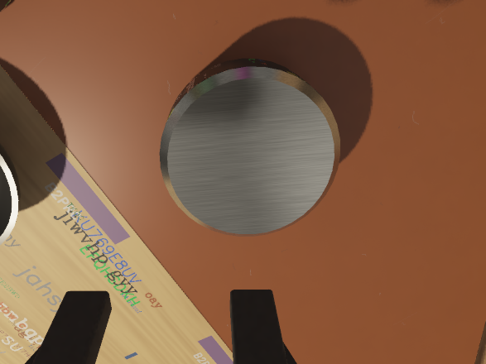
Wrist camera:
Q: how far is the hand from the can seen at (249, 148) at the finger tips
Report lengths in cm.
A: 9.2
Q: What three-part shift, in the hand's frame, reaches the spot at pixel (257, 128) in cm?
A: right: 3.1, then up: 1.5, then forward: 8.8
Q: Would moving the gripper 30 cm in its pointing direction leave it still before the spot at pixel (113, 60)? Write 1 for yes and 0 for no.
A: 0
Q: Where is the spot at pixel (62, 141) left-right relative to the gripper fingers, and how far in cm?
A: left: 6.9
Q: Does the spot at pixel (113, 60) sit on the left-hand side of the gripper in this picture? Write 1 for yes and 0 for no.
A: 1
